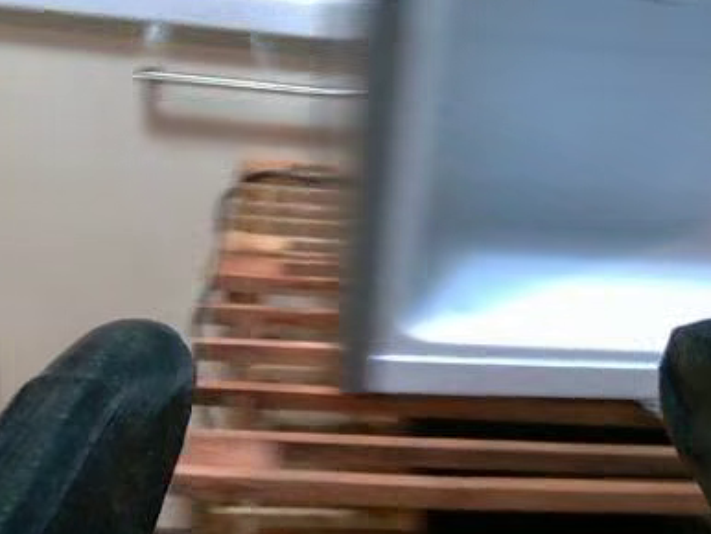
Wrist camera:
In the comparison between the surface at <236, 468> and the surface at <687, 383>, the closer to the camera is the surface at <687, 383>.
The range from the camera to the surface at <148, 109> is 780 mm.
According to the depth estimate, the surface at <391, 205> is 351 mm from the camera.
